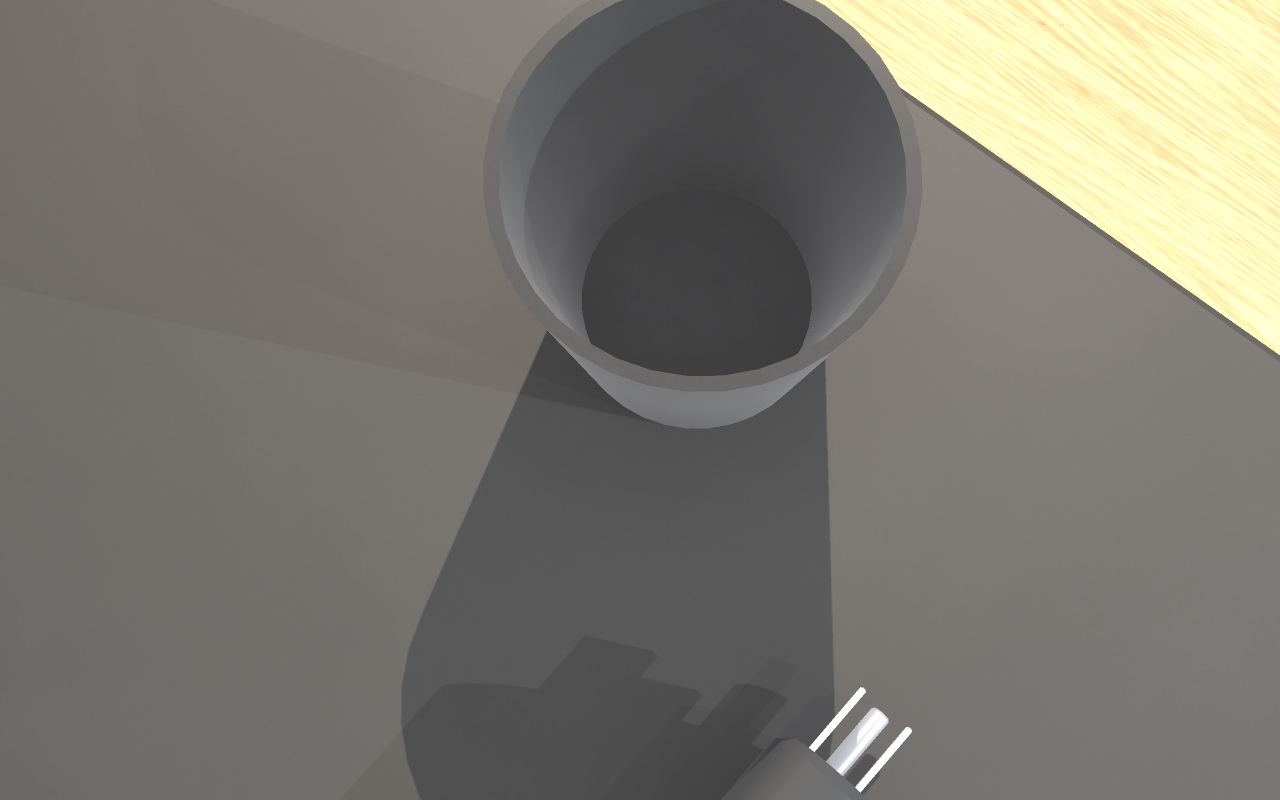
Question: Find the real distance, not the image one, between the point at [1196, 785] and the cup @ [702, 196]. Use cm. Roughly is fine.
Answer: My estimate is 17 cm.

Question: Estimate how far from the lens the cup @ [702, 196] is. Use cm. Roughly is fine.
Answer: Roughly 57 cm from the viewpoint.

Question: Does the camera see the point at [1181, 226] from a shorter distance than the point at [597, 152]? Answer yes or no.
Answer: No

